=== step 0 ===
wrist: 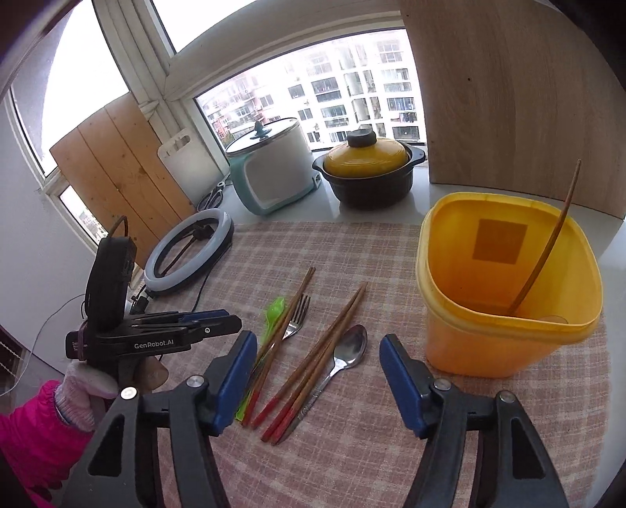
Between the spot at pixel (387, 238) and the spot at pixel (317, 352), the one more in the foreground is the spot at pixel (317, 352).
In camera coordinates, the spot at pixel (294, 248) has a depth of 0.393 m.
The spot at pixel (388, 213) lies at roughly 0.382 m from the camera.
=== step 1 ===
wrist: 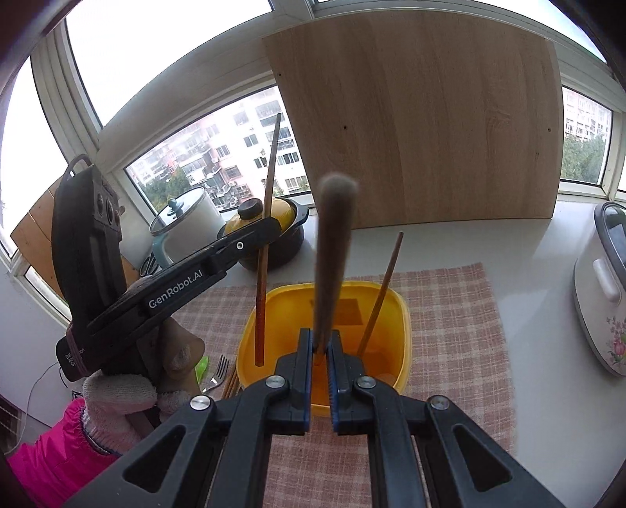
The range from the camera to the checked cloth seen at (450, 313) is 0.306 m.
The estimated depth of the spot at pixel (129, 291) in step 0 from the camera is 0.496 m.
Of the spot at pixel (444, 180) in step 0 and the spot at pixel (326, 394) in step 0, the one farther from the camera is the spot at pixel (444, 180) in step 0.
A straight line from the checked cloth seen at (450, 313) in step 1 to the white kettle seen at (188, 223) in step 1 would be 0.515 m long.
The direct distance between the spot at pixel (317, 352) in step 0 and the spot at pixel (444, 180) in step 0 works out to 0.381 m.
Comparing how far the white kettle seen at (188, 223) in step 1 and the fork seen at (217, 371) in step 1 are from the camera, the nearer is the fork.
